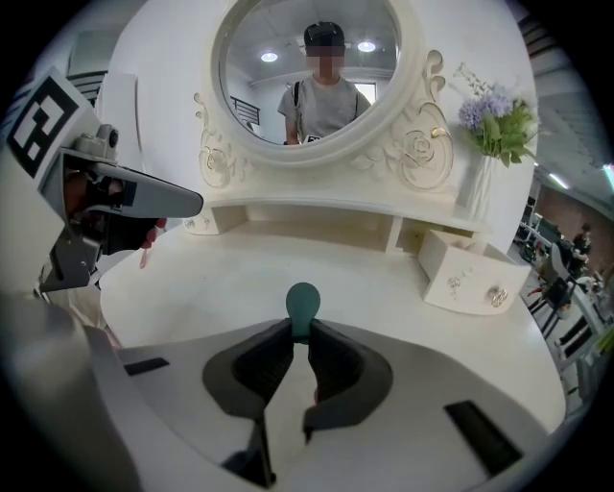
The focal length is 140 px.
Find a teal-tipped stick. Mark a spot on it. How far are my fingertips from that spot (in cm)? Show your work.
Where the fingertips would meet: at (294, 316), depth ≈ 10.7 cm
Teal-tipped stick: at (303, 302), depth ≈ 11.2 cm
Ahead = object depth − fingertip depth = 11.2 − 10.7 = 0.5 cm
Right of the fingertips ≈ 0.7 cm
Down from the fingertips ≈ -1.0 cm
Distance = √(ahead² + right² + down²) = √(0.5² + 0.7² + (-1.0)²) = 1.3 cm
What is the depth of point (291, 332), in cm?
9.9
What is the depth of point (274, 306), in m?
0.17
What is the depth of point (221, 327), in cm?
13.9
